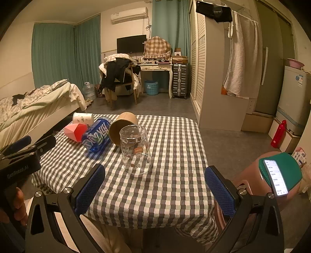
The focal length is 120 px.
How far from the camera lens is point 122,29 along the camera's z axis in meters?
2.098

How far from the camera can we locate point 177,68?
6.858 ft

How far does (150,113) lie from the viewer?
1.825m

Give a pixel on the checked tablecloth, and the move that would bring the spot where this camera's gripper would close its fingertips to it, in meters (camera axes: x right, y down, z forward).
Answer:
[165,187], offset (0.019, 0.084, 0.105)

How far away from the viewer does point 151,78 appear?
8.779 feet

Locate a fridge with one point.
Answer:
(293, 93)

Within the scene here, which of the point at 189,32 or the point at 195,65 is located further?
the point at 189,32

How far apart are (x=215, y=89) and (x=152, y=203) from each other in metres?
1.281

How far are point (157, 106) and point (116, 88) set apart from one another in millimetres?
1156

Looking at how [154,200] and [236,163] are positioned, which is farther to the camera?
[236,163]

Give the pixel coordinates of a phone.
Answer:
(276,177)

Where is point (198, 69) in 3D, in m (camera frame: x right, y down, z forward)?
(0.708, -0.999, 1.697)

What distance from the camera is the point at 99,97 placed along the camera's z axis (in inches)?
108.06

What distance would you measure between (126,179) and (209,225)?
0.694 ft

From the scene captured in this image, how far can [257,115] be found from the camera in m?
1.177

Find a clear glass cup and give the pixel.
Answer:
[135, 149]

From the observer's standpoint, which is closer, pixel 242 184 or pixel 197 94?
pixel 242 184

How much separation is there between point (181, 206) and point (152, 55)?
8.807ft

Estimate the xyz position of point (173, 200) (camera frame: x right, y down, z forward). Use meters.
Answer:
(0.035, 0.137, 0.206)

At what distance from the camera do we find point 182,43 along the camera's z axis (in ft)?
6.964

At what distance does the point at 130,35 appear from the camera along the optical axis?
2173 millimetres

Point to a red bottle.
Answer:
[278, 133]
